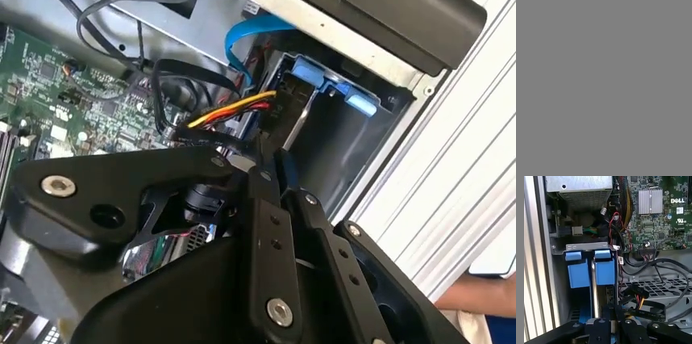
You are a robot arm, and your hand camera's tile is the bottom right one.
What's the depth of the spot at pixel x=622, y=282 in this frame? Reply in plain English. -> Looks like 322 mm.
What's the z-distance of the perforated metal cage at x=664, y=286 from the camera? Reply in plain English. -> 299 mm, roughly.
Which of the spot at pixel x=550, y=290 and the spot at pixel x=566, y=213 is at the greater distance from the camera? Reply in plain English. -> Looks like the spot at pixel x=566, y=213.
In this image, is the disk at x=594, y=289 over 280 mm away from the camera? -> no
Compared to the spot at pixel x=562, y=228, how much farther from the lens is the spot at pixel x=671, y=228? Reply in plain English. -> Estimated 134 mm.
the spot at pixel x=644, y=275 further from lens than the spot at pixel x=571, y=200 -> yes
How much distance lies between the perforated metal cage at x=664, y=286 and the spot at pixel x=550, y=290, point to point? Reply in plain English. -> ~214 mm
